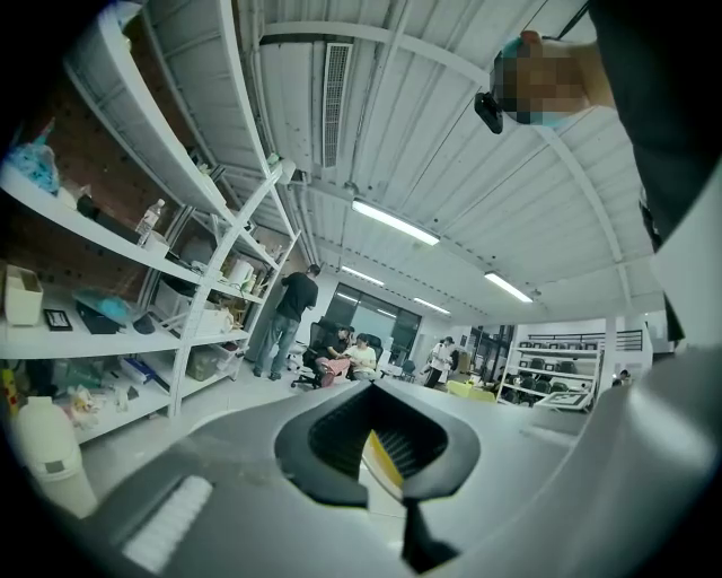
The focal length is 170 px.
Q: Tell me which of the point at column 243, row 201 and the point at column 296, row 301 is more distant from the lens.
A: the point at column 296, row 301
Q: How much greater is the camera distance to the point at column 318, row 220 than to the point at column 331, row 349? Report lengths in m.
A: ~0.8 metres
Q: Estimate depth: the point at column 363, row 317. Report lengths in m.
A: ~4.8 metres
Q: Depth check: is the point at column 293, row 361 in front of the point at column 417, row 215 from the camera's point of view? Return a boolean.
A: false
